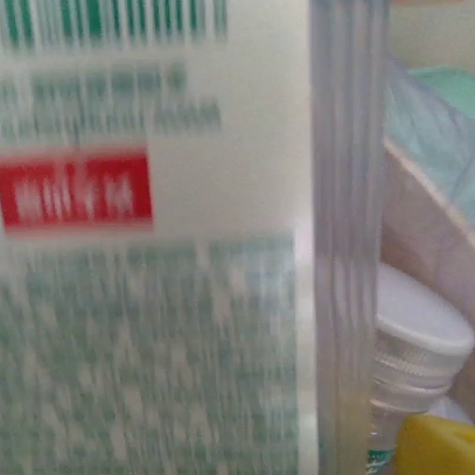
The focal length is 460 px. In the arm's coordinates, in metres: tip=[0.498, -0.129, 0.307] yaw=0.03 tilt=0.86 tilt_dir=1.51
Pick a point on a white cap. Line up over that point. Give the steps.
White cap: pixel (419, 330)
Where the gripper would land: (182, 442)
Offset right in the image ≈ 0.044 m
Offset up in the image ≈ 0.019 m
Image right, in the arm's axes = (cos(yaw), sin(yaw)) = (cos(0.03), sin(0.03)) = (1.000, 0.030)
Image up, in the arm's axes = (-sin(yaw), cos(yaw)) = (-0.030, 1.000)
Move = offset right × image right + offset up × image up = 0.044 × (1.000, 0.030) + 0.019 × (-0.030, 1.000) = (0.043, 0.020) m
New position = tip + move = (0.498, -0.129) + (0.043, 0.020) = (0.541, -0.109) m
Distance to move = √(0.043² + 0.020²) = 0.047 m
Lined up already (within 0.02 m)? 0.047 ≥ 0.02, so no
